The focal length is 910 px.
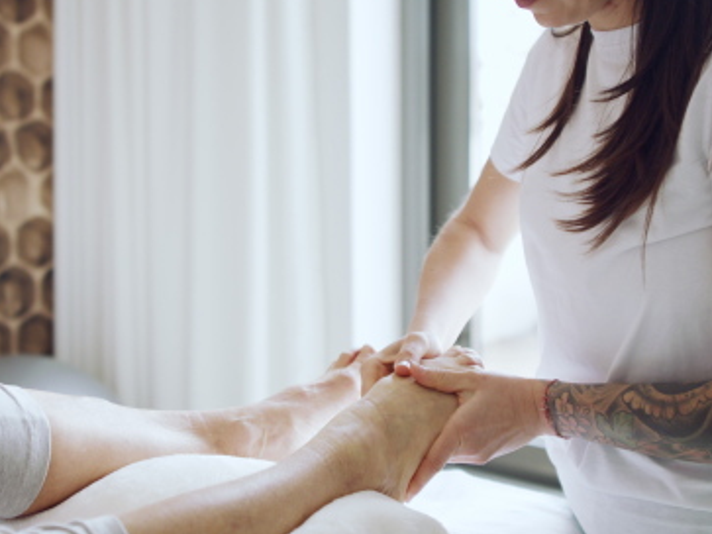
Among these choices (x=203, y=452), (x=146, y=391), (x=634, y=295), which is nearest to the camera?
(x=634, y=295)

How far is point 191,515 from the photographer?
2.83ft

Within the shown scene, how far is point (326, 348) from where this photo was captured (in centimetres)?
192

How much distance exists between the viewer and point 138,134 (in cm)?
220

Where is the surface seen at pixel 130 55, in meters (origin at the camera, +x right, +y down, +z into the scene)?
(-0.56, -0.52, 2.21)

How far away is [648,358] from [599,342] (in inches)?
2.9

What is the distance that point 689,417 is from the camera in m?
0.92

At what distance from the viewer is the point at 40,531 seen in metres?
0.78

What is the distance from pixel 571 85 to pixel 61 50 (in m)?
1.64

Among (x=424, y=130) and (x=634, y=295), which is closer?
(x=634, y=295)

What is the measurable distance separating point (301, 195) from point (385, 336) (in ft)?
1.16

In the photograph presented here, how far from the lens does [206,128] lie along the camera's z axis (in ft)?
6.69

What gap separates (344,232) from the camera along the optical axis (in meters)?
1.86

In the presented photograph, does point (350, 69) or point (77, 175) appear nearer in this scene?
point (350, 69)

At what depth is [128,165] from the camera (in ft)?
7.36

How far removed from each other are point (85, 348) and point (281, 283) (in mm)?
724

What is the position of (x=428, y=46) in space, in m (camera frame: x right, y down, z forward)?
(0.16, -0.48, 1.98)

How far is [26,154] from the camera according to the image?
2442 millimetres

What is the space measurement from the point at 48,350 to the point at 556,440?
1.81 metres

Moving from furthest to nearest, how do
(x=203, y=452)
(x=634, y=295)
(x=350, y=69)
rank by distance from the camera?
(x=350, y=69) → (x=203, y=452) → (x=634, y=295)

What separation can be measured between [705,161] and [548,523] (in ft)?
1.77

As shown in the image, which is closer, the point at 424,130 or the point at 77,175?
the point at 424,130

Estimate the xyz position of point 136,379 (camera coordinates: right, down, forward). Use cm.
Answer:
(-56, 29, 229)
